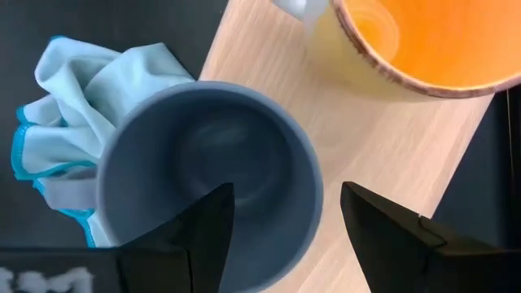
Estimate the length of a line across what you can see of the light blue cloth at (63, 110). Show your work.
Actual span ≈ 12.2 cm
Opposite edges: (11, 156), (137, 47)
Span in pixels = √((137 − 11)² + (156 − 47)²) = 167 px
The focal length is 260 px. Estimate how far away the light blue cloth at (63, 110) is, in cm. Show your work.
Depth = focal length × actual span / span in pixels = 260 × 12.2 / 167 = 19.0 cm
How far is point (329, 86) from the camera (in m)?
0.185
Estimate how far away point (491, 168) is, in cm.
23.6
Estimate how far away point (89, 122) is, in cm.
18.9
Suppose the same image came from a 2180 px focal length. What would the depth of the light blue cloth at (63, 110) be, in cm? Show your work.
Depth = focal length × actual span / span in pixels = 2180 × 12.2 / 167 = 159.3 cm
